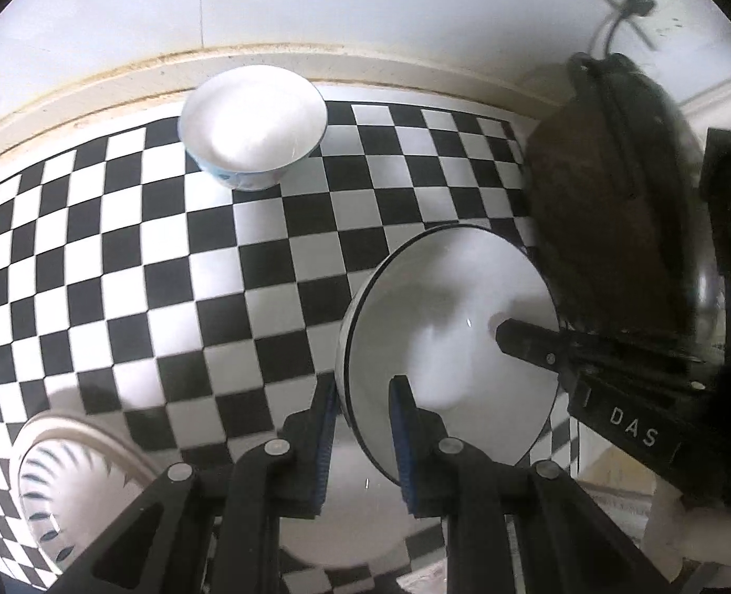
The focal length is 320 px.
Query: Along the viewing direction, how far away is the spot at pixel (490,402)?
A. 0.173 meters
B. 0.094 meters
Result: A
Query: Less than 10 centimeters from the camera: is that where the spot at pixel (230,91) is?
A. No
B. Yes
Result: A
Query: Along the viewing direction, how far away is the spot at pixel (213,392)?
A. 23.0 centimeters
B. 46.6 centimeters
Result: A
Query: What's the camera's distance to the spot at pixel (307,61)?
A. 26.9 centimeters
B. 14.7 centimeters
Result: A
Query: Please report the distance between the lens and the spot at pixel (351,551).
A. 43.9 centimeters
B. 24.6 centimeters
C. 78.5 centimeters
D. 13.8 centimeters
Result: B
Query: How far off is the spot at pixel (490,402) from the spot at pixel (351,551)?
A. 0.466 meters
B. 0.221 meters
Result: B
